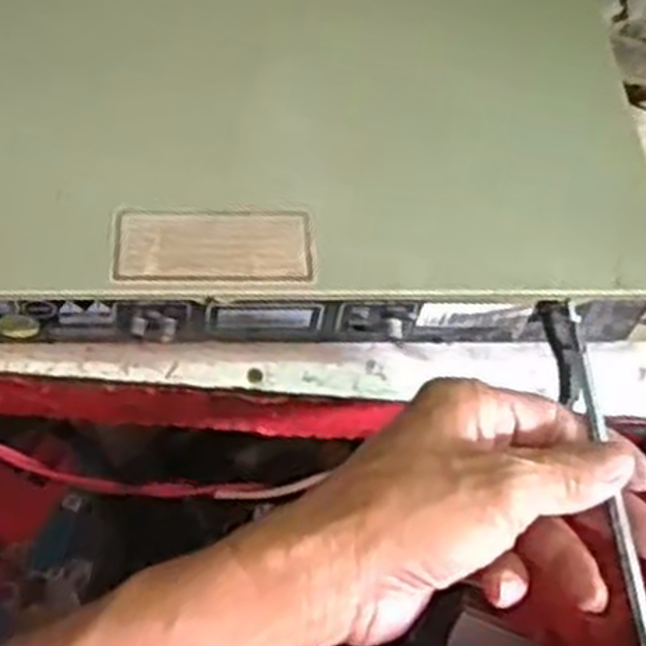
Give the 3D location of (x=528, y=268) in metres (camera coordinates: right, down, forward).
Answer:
(0.090, -0.025, 0.486)

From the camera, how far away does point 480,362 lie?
0.522 metres

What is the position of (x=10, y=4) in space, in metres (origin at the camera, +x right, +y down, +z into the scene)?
(-0.168, -0.171, 0.546)

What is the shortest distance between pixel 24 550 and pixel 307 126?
1.699ft

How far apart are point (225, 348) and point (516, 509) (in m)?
0.163

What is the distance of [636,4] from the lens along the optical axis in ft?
2.021

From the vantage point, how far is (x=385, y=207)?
0.494 m

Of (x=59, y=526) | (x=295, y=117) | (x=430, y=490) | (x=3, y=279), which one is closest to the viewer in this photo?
(x=430, y=490)

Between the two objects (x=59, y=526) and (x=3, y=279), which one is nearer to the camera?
(x=3, y=279)

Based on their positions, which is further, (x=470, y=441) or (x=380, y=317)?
(x=380, y=317)

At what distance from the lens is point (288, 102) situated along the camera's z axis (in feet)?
1.739

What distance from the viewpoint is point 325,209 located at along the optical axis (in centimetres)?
48.9

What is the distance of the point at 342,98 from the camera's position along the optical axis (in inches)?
20.91

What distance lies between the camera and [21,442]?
0.867 meters

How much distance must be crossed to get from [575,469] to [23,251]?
0.250 meters

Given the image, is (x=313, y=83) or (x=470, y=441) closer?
(x=470, y=441)

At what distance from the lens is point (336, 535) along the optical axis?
15.51 inches

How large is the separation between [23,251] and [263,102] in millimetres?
146

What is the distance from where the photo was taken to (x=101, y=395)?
50.1cm

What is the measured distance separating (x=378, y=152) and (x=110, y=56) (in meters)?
0.151

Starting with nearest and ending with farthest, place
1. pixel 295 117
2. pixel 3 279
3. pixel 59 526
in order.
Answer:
pixel 3 279 < pixel 295 117 < pixel 59 526

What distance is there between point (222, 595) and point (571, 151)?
0.272 m

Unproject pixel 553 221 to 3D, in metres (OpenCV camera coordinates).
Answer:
(0.104, -0.047, 0.500)
